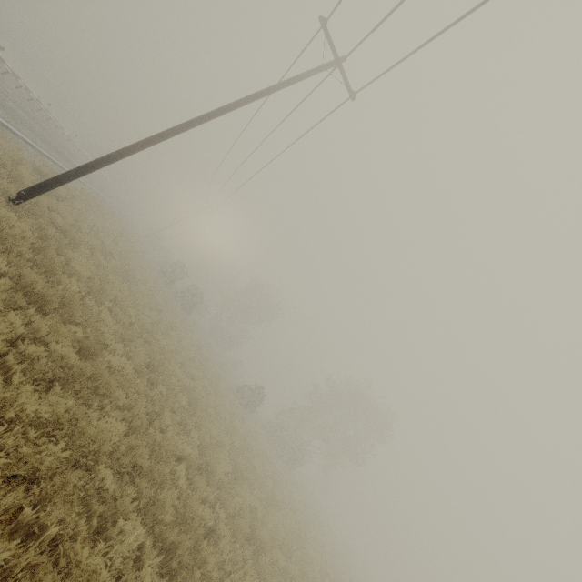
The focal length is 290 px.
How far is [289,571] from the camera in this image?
10.4m

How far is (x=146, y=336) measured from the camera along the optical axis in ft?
41.1

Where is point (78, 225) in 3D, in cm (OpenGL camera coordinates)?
(-923, 287, -1265)

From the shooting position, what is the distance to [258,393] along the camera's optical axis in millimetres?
28703

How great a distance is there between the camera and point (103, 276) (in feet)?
37.4

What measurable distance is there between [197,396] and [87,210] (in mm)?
13504

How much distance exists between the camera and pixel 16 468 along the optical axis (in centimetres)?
362

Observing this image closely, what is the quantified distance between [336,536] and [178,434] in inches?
1338

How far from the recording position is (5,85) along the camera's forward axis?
18.0 m

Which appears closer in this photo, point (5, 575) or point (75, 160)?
point (5, 575)

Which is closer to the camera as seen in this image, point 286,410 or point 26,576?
point 26,576

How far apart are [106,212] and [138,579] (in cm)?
2662

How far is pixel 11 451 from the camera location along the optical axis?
347cm

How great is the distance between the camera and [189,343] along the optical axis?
22375 millimetres

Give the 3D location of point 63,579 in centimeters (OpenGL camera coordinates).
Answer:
(-267, -339, -342)

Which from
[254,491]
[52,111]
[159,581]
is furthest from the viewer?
[52,111]

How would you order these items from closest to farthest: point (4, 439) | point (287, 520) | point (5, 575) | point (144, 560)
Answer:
point (5, 575) < point (4, 439) < point (144, 560) < point (287, 520)

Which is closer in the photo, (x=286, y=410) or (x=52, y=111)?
(x=286, y=410)

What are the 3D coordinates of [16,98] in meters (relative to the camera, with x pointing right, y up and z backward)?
(-17.72, 12.43, -18.81)
